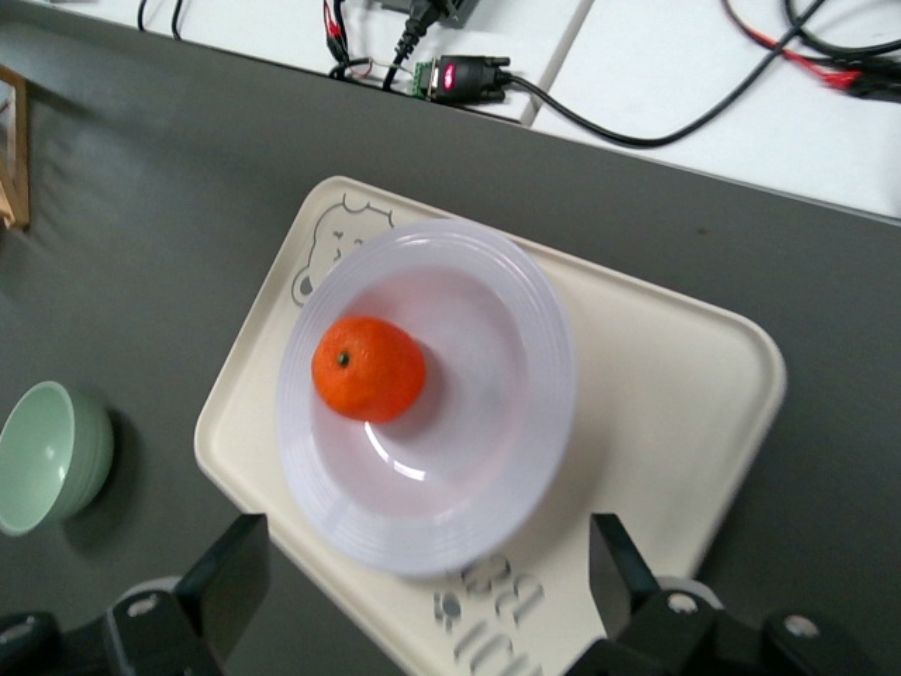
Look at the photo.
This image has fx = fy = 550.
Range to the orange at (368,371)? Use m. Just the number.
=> 0.332
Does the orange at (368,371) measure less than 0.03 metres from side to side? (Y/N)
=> N
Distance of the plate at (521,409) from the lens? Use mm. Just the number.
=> 337
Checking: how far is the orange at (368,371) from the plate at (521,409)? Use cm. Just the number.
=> 9.7
